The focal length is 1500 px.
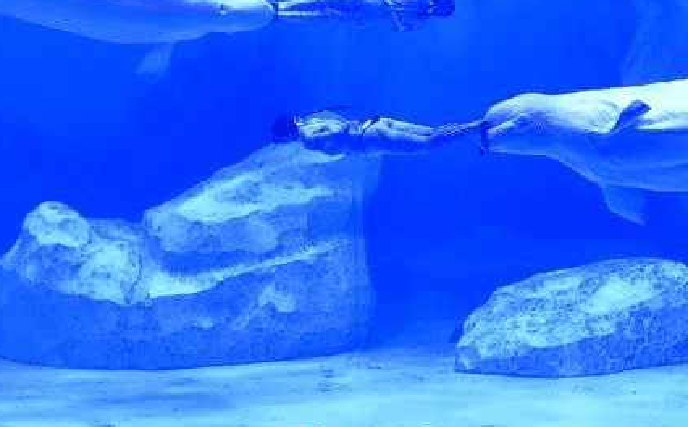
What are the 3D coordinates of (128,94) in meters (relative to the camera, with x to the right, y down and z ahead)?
(-3.47, -1.93, 24.63)

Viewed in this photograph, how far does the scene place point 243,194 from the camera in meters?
15.6

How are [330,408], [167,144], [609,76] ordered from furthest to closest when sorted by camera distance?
[167,144] → [609,76] → [330,408]

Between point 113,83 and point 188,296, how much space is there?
9923 mm

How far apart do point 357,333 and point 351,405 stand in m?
2.23

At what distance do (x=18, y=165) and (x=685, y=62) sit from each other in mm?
11715

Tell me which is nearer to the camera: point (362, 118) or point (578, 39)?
point (362, 118)

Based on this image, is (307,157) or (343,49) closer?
(307,157)

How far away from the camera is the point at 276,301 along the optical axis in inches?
611

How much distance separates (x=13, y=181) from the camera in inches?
1021

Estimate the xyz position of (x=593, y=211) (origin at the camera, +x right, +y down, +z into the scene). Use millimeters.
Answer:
(4152, -36, 24709)

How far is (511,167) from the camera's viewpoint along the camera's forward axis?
2343 centimetres

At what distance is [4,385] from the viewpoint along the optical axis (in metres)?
15.7

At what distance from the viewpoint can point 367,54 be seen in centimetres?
2288

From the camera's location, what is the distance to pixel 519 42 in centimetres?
2263

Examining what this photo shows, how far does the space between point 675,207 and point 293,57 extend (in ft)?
25.0

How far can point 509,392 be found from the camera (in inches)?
553

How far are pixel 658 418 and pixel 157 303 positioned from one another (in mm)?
5271

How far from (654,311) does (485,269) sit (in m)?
8.31

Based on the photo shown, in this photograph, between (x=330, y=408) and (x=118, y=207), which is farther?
(x=118, y=207)

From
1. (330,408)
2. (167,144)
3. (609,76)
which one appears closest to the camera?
(330,408)

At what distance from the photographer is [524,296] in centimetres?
1505

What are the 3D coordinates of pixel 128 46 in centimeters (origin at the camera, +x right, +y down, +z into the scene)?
(-322, -252, 2280)
